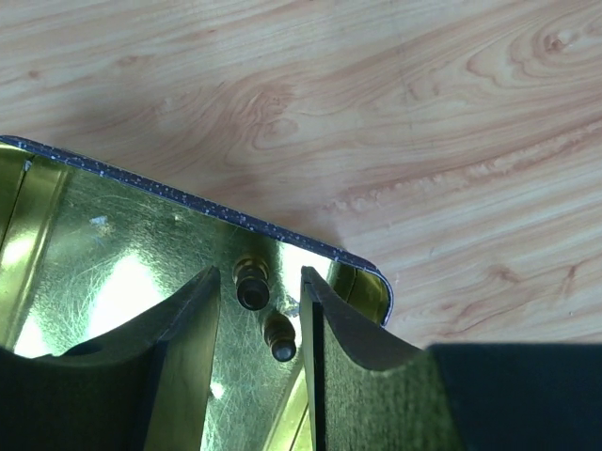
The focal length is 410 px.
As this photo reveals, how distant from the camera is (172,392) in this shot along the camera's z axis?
0.254ft

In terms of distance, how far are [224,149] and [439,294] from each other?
0.449ft

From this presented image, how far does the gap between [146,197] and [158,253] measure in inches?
1.10

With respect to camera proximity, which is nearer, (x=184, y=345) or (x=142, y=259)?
(x=184, y=345)

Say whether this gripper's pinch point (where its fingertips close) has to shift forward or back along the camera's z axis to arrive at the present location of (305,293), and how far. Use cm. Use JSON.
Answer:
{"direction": "back", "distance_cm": 2.8}

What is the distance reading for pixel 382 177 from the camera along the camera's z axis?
0.21 m

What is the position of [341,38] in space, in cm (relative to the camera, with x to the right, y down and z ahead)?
(2.0, -9.4, 20.3)

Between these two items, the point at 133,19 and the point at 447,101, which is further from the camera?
the point at 447,101

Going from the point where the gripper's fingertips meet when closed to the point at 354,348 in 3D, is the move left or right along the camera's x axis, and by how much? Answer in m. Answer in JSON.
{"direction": "right", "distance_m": 0.025}

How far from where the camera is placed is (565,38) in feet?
0.72

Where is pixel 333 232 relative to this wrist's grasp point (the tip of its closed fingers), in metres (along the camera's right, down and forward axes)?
(0.032, -0.015, 0.062)

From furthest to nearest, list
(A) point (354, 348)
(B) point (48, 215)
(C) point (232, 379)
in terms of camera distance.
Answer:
(C) point (232, 379) > (B) point (48, 215) > (A) point (354, 348)

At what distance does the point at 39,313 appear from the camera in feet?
0.62

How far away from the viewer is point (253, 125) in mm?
200

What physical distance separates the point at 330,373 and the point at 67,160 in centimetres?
12.3

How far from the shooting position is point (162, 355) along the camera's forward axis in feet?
0.23

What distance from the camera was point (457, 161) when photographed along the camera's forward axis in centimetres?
21.7

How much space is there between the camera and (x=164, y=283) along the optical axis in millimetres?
198

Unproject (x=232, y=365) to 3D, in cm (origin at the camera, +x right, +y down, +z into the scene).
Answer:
(-3.5, 7.2, 20.6)

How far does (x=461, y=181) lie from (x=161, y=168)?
15.5 centimetres

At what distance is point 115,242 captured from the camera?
192 millimetres

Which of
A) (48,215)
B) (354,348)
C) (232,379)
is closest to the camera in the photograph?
(354,348)

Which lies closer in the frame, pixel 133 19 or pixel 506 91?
pixel 133 19

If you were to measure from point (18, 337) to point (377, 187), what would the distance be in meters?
0.19

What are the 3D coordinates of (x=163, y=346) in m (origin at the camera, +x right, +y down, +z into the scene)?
(-0.026, 0.023, 0.075)

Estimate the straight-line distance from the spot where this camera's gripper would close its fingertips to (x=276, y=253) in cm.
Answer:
5.6

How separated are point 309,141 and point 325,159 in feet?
0.04
